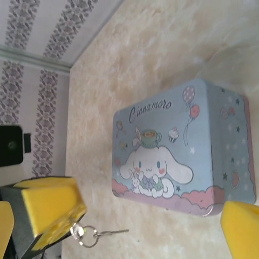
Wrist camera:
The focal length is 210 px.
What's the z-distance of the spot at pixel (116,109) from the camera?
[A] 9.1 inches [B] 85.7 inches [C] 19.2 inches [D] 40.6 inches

C

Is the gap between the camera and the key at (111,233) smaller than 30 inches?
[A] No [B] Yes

B

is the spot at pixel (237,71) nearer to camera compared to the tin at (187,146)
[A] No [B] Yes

A

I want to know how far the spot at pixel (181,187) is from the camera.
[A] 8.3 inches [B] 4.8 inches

A

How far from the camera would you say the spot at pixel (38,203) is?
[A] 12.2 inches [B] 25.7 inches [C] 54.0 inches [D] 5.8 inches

D

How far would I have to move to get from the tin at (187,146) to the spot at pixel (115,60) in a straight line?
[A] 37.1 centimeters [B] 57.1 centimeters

A

